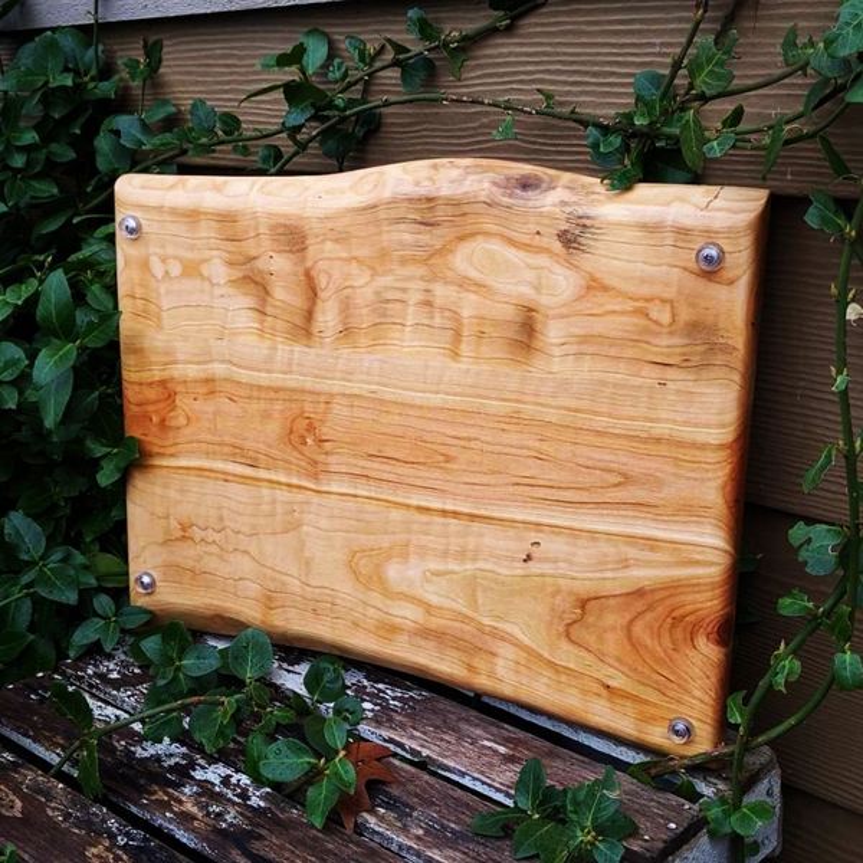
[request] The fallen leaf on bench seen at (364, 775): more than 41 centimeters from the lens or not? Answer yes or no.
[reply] yes
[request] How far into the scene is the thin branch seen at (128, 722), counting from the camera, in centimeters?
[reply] It's 92.5 centimeters away.
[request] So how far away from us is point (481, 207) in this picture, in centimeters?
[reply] It's roughly 91.5 centimeters from the lens.
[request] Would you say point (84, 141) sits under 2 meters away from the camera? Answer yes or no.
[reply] yes
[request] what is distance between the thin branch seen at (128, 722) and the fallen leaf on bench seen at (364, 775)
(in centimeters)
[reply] They're about 13.7 centimeters apart.
